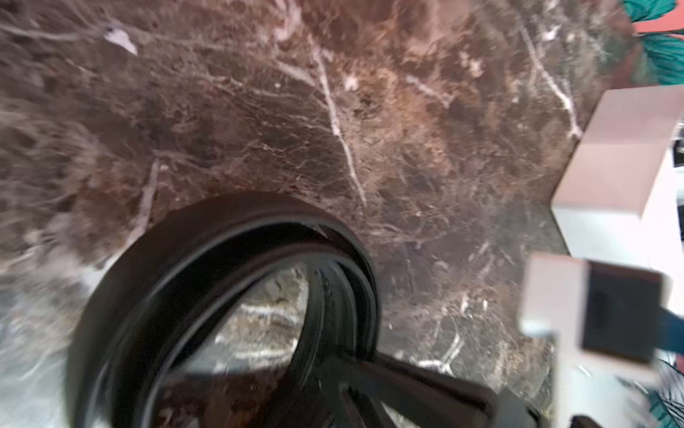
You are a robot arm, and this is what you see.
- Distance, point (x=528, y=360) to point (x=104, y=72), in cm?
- 41 centimeters
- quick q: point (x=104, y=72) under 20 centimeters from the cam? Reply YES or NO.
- YES
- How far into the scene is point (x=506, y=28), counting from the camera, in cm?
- 27 centimeters
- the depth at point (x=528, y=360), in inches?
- 15 inches
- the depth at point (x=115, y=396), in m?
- 0.12 meters
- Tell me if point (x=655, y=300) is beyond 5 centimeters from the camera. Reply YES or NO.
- YES
